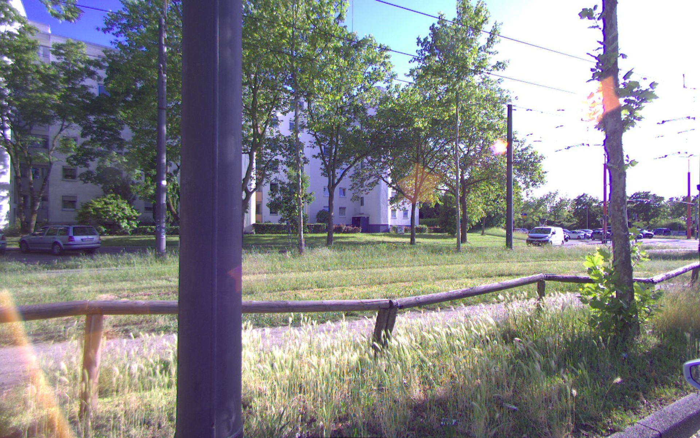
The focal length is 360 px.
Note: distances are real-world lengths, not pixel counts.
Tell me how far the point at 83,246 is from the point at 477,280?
1881 centimetres

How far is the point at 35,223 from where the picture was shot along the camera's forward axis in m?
29.6

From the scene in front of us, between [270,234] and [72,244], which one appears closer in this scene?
[72,244]

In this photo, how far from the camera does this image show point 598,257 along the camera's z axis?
450cm

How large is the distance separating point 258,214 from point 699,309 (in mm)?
43981

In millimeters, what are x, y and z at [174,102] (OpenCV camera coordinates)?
(-901, -582, 1818)

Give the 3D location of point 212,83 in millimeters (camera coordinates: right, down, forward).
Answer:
(-718, -679, 1830)

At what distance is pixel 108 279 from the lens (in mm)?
8486

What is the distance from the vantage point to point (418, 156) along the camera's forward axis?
113ft

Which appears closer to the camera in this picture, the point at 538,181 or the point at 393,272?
the point at 393,272

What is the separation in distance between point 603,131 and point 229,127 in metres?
4.48

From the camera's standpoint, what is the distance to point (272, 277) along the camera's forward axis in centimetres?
848

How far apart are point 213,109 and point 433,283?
713 cm

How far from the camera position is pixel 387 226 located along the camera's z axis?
52750 millimetres

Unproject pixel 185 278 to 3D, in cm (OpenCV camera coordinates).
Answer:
(-417, 135, 896)

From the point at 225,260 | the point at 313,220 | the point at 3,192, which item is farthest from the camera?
the point at 313,220

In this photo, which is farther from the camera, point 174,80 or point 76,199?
point 76,199

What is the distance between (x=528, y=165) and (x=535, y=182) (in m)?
2.69

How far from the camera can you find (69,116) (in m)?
28.6

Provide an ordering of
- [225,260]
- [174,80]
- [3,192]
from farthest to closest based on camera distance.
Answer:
[3,192], [225,260], [174,80]

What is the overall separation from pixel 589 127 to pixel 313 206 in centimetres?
4641

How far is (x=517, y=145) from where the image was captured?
32795mm

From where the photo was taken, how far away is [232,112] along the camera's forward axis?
1941 millimetres
